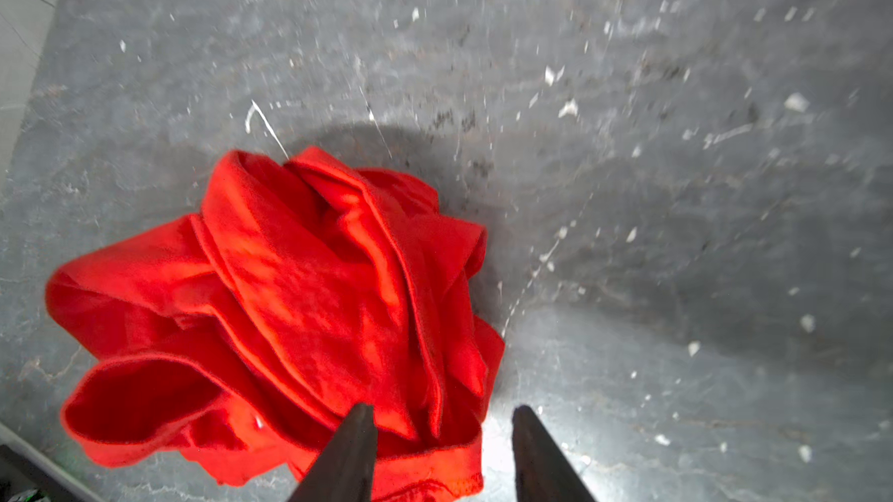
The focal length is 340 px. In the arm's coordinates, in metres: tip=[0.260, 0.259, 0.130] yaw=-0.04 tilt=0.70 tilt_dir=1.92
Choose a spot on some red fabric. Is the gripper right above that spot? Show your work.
Red fabric: at (286, 307)
Where the gripper would land: (487, 361)
Error right in the picture ≈ -0.072 m
Error up in the picture ≈ 0.027 m
Picture right, in the arm's axes = (cos(yaw), sin(yaw)) = (cos(-0.04), sin(-0.04)) = (0.999, -0.040)
Picture up, in the arm's axes = (-sin(yaw), cos(yaw)) = (0.040, 0.999)
Move = error right × picture right + error up × picture up = -0.072 × (0.999, -0.040) + 0.027 × (0.040, 0.999) = (-0.071, 0.030) m
New position = tip + move = (0.260, 0.259) + (-0.071, 0.030) = (0.189, 0.289) m
Length of the move = √((-0.071)² + 0.030²) = 0.077 m
Lined up (within 0.02 m)? 0.077 ≥ 0.02, so no
